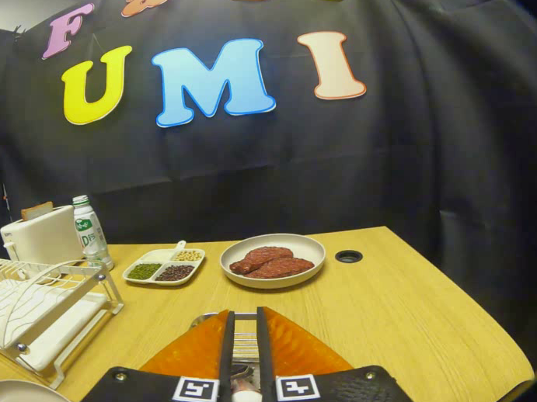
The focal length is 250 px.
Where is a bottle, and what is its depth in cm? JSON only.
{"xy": [85, 217], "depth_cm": 46.5}
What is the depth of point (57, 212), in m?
0.499
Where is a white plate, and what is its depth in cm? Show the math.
Location: (309, 250)
Endpoints: (221, 264), (325, 258)
Apparent size = sqrt((325 - 221)**2 + (264 - 258)**2) = 104 px
Actual size ~ 19.6 cm
Distance from the camera = focal length * actual size / apparent size = 250 * 19.6 / 104 = 47.1 cm
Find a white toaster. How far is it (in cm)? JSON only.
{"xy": [40, 238], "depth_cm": 42.2}
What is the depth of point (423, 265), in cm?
37.0
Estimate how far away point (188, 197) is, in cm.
72.7
